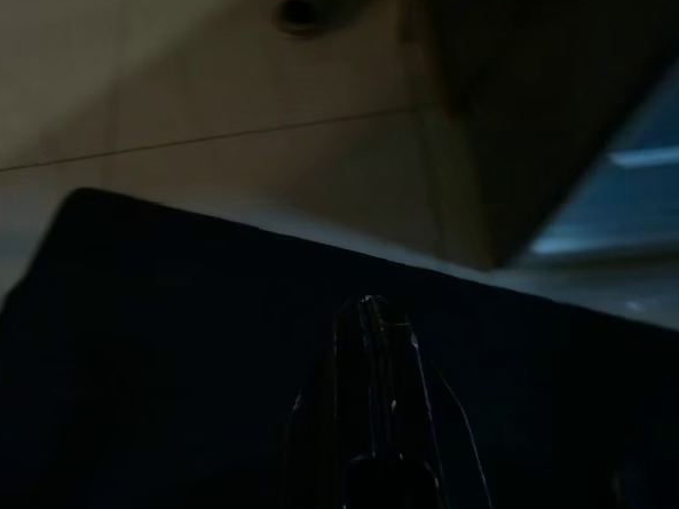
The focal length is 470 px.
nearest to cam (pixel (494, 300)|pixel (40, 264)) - Pixel (494, 300).
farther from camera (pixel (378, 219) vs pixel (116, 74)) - Pixel (116, 74).
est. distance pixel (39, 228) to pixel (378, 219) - 61.9 cm.
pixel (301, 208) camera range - 80.5 cm.
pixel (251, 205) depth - 81.5 cm.
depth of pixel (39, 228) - 84.0 cm.
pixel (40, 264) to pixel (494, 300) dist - 76.3 cm.
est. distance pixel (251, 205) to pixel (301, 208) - 9.1 cm.
